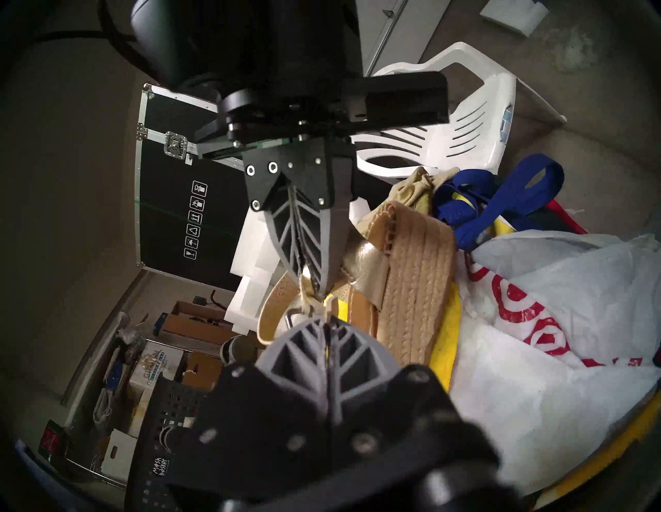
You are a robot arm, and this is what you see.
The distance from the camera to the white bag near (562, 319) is 12.1 centimetres.
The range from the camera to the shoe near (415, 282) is 17.5 centimetres.
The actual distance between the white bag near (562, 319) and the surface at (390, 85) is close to 15.1 centimetres.
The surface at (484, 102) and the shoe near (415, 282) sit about 101.7 centimetres from each other.
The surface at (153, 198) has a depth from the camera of 114.1 centimetres.
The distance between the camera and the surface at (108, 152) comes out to 237.2 centimetres.
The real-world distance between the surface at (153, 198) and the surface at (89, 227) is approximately 226.8 centimetres.
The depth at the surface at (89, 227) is 241.7 centimetres.
